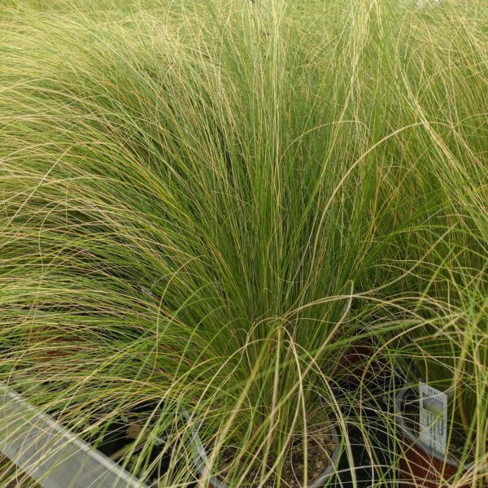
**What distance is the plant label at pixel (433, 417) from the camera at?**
45.0 in

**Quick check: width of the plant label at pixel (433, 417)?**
1.3 in

